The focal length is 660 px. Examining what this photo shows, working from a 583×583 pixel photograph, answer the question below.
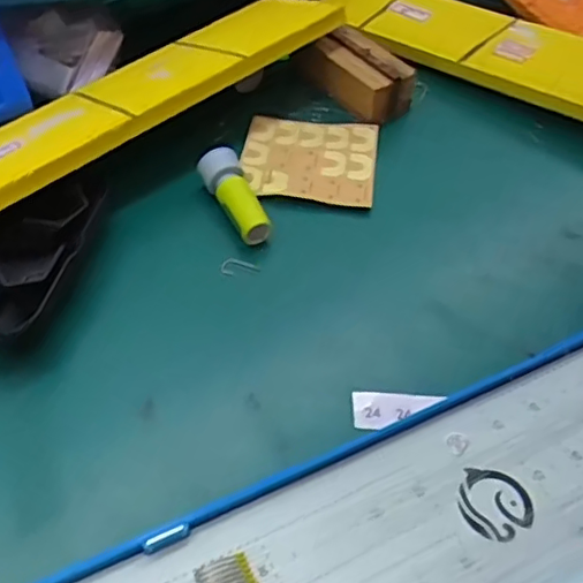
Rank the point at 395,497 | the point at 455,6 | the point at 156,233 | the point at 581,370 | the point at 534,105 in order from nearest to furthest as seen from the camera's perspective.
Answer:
the point at 395,497
the point at 581,370
the point at 156,233
the point at 534,105
the point at 455,6

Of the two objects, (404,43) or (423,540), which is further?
(404,43)

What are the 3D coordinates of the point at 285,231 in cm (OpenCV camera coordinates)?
(-0.4, -3.5, 38.3)

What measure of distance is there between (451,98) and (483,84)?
0.077ft

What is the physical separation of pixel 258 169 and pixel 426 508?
223 mm

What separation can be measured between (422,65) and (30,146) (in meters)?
0.285

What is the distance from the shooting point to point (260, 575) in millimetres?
253

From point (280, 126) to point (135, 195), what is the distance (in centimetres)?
10.9

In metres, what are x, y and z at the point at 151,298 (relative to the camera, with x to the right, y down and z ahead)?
(-0.077, 0.004, 0.357)

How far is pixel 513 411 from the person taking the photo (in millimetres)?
304

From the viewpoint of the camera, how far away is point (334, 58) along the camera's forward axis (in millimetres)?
444

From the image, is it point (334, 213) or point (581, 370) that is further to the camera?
point (334, 213)

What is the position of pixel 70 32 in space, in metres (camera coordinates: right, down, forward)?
(-0.150, -0.176, 0.434)

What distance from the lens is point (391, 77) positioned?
424mm

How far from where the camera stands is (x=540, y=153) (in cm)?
43.5

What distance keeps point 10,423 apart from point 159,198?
0.159 metres

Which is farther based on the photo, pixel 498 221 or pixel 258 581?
pixel 498 221

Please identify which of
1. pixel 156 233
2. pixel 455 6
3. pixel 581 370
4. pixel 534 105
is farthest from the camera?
pixel 455 6

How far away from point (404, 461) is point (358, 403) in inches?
1.41

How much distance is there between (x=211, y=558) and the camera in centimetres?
25.6

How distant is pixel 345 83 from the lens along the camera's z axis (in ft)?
1.438

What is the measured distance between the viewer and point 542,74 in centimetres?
44.0

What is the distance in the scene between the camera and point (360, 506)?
10.79 inches
